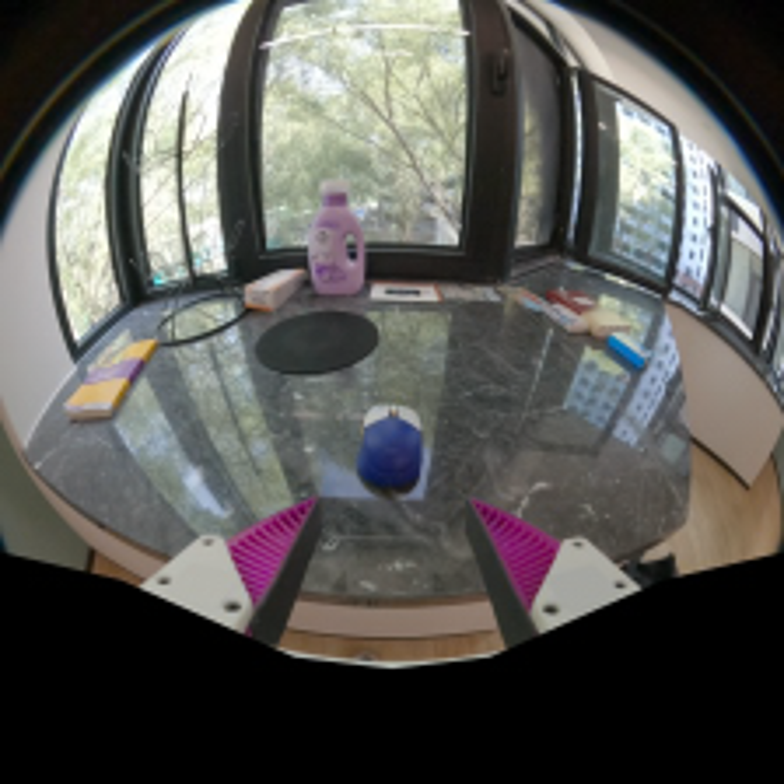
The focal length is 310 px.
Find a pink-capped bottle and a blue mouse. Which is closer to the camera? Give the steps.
Pink-capped bottle: at (337, 243), depth ~ 59.5 cm
Blue mouse: at (390, 446), depth ~ 28.3 cm
Depths: 28.3 < 59.5
Closer: blue mouse
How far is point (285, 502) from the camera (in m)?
0.269
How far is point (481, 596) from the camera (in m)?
0.209
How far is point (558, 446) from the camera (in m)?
0.330
